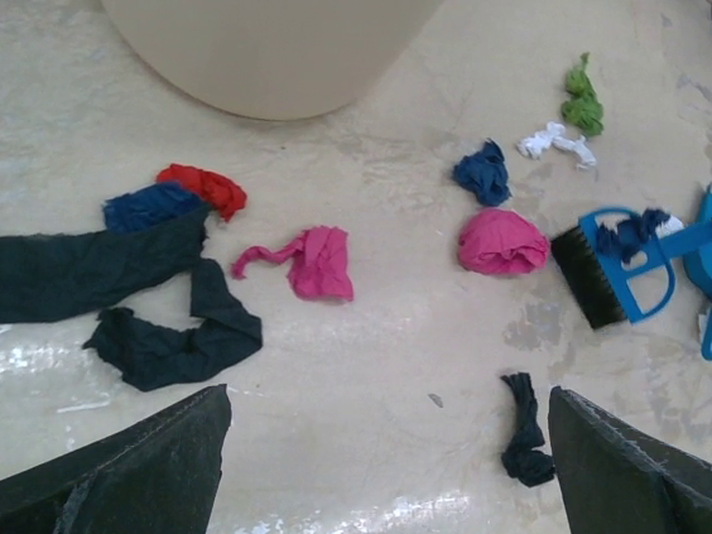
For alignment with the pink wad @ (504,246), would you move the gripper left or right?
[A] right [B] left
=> A
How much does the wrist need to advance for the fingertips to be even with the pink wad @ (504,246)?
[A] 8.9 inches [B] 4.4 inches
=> A
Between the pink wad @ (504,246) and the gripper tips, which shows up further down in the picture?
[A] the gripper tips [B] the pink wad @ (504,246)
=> A
